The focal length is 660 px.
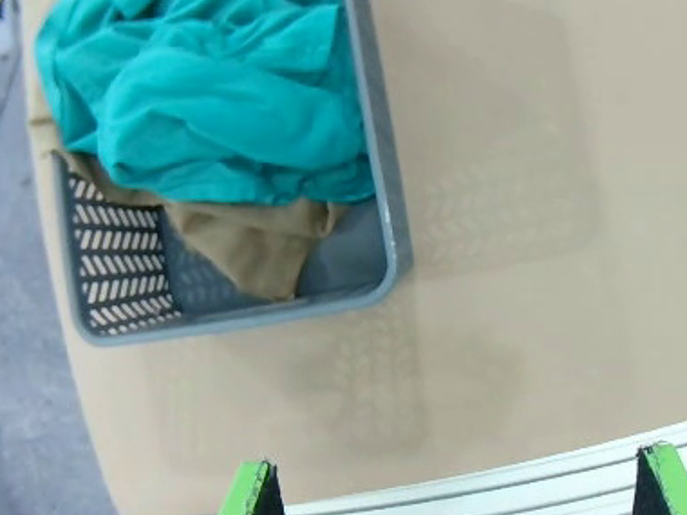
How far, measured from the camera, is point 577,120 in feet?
1.49

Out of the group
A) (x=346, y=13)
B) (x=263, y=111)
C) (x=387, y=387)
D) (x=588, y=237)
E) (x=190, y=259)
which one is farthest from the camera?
(x=190, y=259)

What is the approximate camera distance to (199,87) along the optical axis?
34.1 centimetres

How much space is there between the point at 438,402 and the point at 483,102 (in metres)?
0.23

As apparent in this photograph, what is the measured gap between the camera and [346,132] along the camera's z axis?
1.271ft

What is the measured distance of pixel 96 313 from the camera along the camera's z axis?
0.44 metres

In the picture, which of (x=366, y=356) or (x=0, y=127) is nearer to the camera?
(x=366, y=356)

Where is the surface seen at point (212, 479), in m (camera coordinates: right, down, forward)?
(-0.115, 0.188, 0.535)

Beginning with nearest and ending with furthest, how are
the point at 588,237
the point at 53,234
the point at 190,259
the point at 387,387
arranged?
the point at 588,237, the point at 387,387, the point at 190,259, the point at 53,234

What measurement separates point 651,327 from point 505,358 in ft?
0.37

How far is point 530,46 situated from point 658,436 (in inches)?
15.33

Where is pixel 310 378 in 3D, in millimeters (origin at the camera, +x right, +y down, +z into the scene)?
(-27, 95, 511)

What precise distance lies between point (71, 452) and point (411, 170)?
1.49m

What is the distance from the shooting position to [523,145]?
1.530 ft

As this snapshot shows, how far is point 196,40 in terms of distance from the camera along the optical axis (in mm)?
364

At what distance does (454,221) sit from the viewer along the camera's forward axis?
1.576ft

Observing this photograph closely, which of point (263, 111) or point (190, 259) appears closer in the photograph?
point (263, 111)

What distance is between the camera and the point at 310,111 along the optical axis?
0.37 metres

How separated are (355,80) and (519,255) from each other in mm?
180

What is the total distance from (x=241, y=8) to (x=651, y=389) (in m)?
0.39

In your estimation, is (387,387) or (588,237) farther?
(387,387)

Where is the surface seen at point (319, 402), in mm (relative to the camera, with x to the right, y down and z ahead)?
(-20, 113, 510)

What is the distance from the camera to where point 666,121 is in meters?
0.44
